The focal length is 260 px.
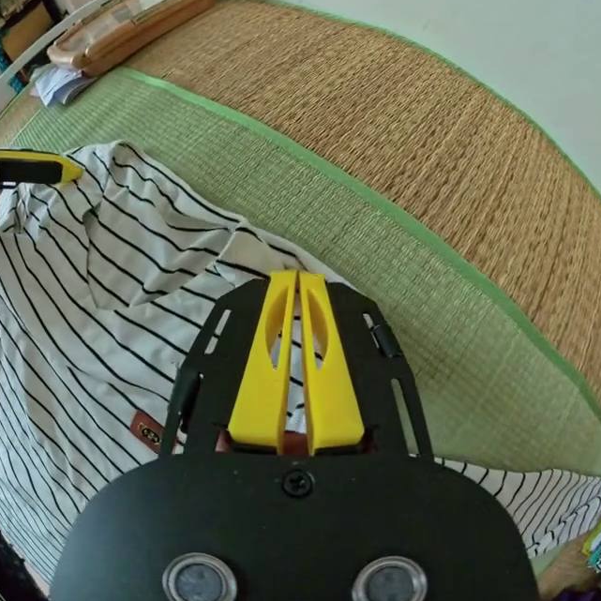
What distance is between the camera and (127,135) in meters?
0.26

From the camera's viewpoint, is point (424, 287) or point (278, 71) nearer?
point (424, 287)

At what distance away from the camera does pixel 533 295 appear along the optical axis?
21.5 cm

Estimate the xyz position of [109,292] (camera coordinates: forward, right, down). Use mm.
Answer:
(224, -192, -5)

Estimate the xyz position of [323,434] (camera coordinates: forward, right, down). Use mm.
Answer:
(62, 6, 34)

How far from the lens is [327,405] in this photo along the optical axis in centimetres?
6.8

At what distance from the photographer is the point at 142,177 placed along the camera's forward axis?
0.805 feet

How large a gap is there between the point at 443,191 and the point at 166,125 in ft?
1.11

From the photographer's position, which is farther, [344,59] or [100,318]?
[344,59]

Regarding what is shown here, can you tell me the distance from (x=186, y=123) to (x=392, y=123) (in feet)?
0.82

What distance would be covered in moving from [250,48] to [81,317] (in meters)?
0.44

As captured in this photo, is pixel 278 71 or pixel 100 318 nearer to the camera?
pixel 100 318

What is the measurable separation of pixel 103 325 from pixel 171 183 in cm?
16.1

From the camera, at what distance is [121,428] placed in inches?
7.84

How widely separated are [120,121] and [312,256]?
0.35 meters

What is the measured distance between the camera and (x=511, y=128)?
245 mm

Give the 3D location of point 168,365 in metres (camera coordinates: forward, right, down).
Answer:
(0.209, -0.114, 0.057)

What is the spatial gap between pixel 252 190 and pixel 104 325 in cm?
19.8

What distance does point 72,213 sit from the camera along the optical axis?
0.791 feet

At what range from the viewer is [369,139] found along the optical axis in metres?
0.25

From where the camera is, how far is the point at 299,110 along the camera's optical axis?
259mm
